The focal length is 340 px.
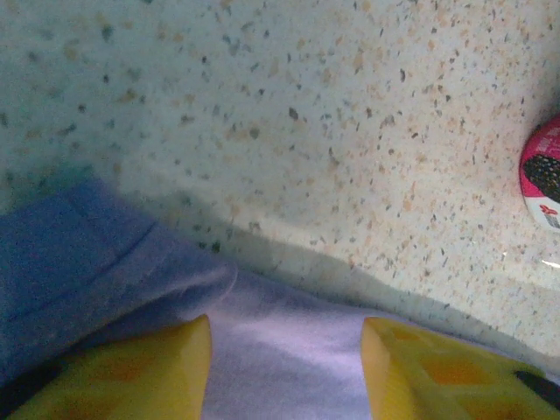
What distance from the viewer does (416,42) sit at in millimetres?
112

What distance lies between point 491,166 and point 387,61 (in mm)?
80

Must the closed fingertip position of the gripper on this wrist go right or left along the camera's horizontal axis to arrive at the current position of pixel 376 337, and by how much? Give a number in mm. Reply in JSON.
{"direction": "right", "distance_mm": 21}

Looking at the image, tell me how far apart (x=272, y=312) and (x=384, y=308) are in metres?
0.06

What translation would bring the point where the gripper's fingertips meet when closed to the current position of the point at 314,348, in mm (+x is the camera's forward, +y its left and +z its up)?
(23, -11, -13)

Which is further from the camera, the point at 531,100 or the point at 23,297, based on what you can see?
the point at 531,100

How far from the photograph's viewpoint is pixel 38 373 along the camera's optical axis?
0.06 metres

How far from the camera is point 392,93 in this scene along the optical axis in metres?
0.11

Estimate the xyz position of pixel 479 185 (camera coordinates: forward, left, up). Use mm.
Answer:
(150, -88, 11)

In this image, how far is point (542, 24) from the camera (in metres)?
0.14

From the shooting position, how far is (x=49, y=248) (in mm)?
68

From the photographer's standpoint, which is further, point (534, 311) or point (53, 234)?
point (534, 311)

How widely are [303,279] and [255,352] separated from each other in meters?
0.03

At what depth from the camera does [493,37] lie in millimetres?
131

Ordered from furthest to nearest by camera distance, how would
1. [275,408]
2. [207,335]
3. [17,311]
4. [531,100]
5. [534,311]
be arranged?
[534,311] → [531,100] → [275,408] → [207,335] → [17,311]

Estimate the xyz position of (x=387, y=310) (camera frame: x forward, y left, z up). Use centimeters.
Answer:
(13.8, -4.4, -4.1)

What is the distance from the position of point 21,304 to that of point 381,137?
107 mm

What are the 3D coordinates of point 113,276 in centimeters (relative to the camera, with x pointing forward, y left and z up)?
(7.4, 3.6, -1.5)

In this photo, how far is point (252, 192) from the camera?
0.312 feet

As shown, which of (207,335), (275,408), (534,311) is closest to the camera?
(207,335)

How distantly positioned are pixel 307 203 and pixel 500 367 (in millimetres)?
62

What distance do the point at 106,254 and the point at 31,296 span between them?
0.050 ft

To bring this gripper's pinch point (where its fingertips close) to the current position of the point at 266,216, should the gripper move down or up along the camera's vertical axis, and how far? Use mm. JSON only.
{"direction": "up", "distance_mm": 32}

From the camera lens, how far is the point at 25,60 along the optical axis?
65 millimetres

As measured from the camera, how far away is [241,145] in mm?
90

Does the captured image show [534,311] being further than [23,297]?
Yes

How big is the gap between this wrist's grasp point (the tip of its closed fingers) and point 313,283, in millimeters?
26
